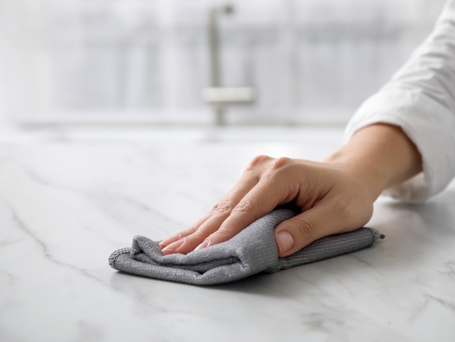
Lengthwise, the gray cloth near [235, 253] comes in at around 0.21 m.
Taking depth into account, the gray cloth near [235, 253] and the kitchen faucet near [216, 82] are 1.25 m apart.
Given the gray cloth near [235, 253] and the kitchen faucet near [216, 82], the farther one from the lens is the kitchen faucet.
